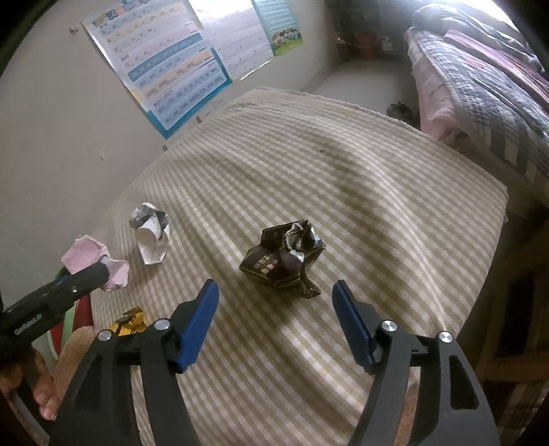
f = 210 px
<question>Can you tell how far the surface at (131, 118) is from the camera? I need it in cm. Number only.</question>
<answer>47</answer>
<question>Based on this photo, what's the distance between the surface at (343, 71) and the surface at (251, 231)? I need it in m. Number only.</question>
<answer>1.89</answer>
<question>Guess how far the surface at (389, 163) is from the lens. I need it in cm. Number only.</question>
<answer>20</answer>
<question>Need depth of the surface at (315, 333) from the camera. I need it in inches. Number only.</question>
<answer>6</answer>
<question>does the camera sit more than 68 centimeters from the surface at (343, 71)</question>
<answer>yes</answer>
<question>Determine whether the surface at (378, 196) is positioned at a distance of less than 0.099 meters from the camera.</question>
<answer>no</answer>
